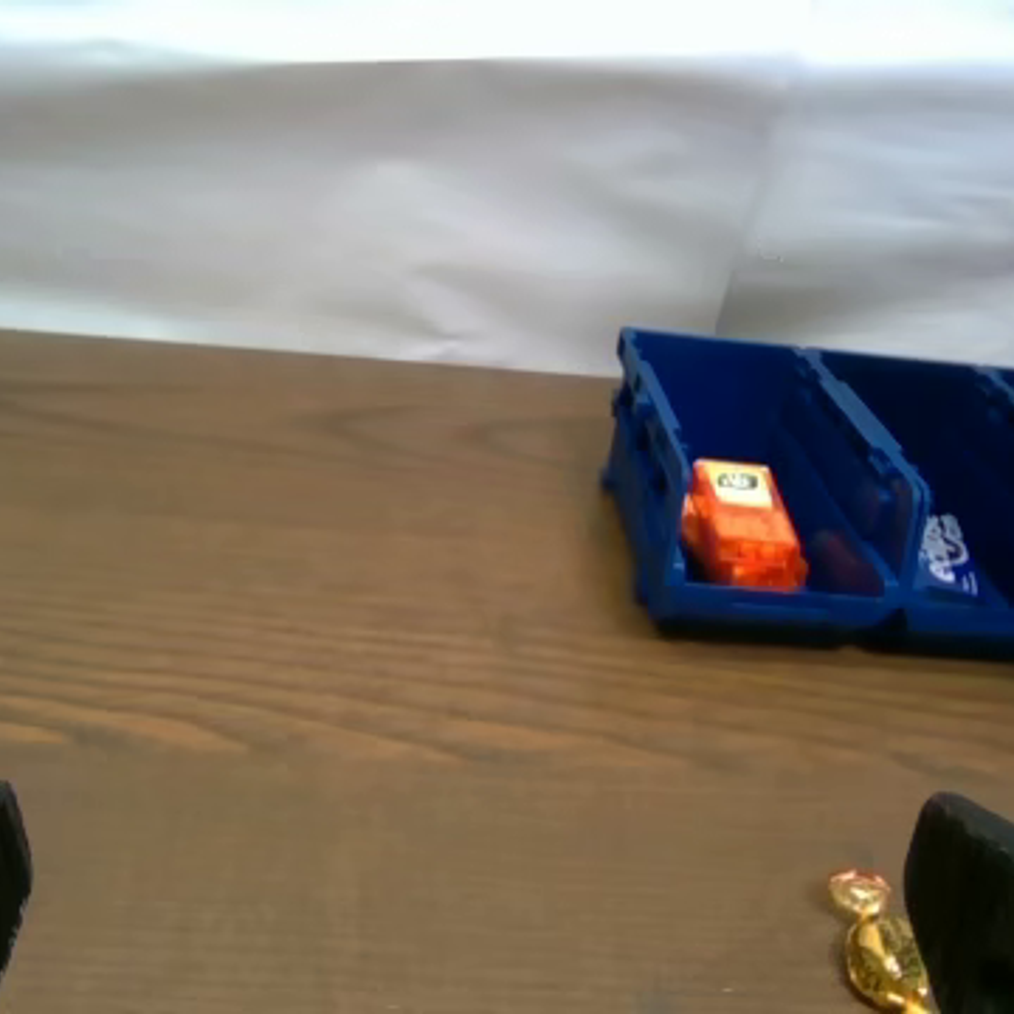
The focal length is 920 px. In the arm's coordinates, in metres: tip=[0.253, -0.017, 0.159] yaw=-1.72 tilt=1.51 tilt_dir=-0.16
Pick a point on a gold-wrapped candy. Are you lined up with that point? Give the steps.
Gold-wrapped candy: pixel (883, 961)
Spot straight below the gripper: below the picture
Error right in the picture ≈ 0.139 m
Error up in the picture ≈ 0.104 m
Picture right, in the arm's axes = (cos(yaw), sin(yaw)) = (cos(-1.72), sin(-1.72)) = (-0.149, -0.989)
Picture up, in the arm's axes = (-sin(yaw), cos(yaw)) = (0.989, -0.149)
Move = error right × picture right + error up × picture up = 0.139 × (-0.149, -0.989) + 0.104 × (0.989, -0.149) = (0.082, -0.153) m
Target = tip + move = (0.253, -0.017) + (0.082, -0.153) = (0.335, -0.170) m
Distance to move = √(0.082² + (-0.153)²) = 0.174 m
Lined up (within 0.02 m)? 0.174 ≥ 0.02, so no
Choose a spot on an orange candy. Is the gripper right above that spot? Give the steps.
Orange candy: pixel (739, 536)
Spot straight below the gripper: below the picture
Error right in the picture ≈ 0.121 m
Error up in the picture ≈ 0.270 m
Picture right, in the arm's axes = (cos(yaw), sin(yaw)) = (cos(-1.72), sin(-1.72)) = (-0.149, -0.989)
Picture up, in the arm's axes = (-sin(yaw), cos(yaw)) = (0.989, -0.149)
Move = error right × picture right + error up × picture up = 0.121 × (-0.149, -0.989) + 0.270 × (0.989, -0.149) = (0.249, -0.160) m
Target = tip + move = (0.253, -0.017) + (0.249, -0.160) = (0.502, -0.177) m
Distance to move = √(0.249² + (-0.160)²) = 0.296 m
Lined up (within 0.02 m)? 0.296 ≥ 0.02, so no
